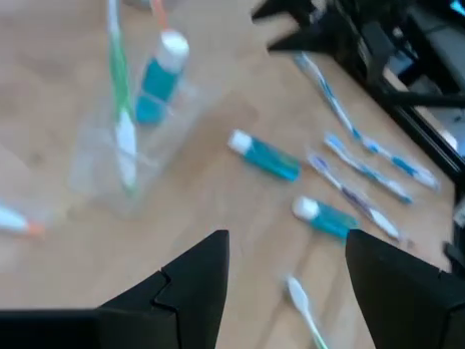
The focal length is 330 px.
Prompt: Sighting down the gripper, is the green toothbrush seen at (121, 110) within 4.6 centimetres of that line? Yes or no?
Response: no

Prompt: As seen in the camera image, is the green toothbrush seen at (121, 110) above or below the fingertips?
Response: above

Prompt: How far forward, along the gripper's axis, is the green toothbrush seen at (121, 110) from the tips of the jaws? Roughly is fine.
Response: 14 centimetres

